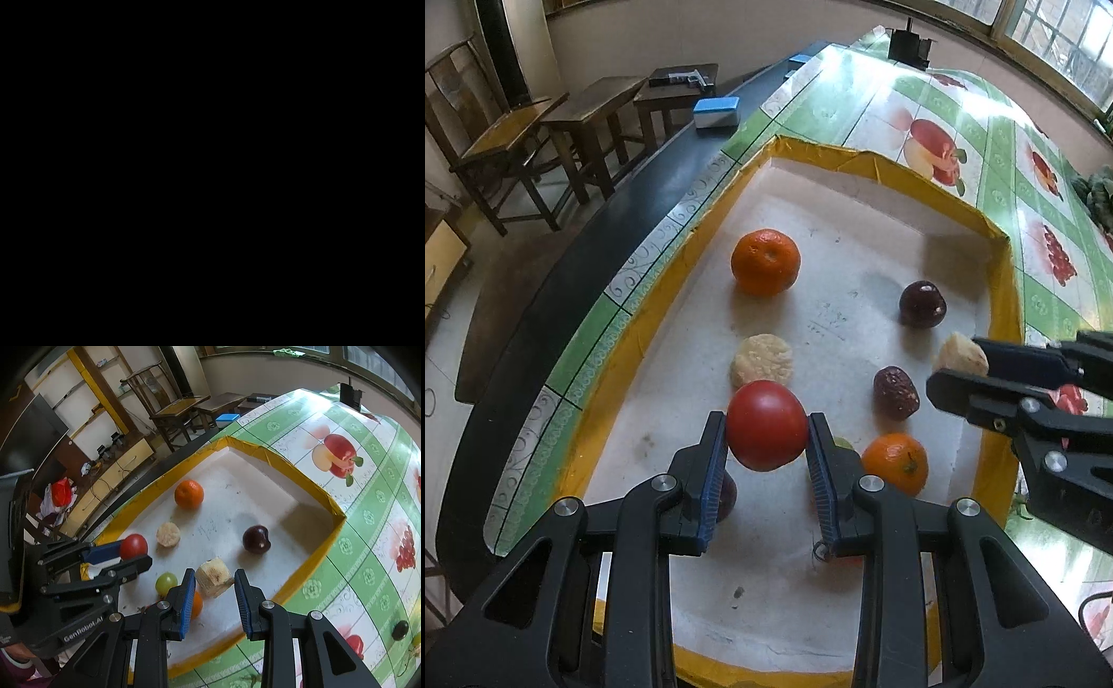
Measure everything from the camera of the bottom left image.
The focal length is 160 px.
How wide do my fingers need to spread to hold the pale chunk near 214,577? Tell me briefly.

The real width of the pale chunk near 214,577 is roughly 0.023 m.

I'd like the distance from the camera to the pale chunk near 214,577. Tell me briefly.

The pale chunk near 214,577 lies at roughly 0.109 m from the camera.

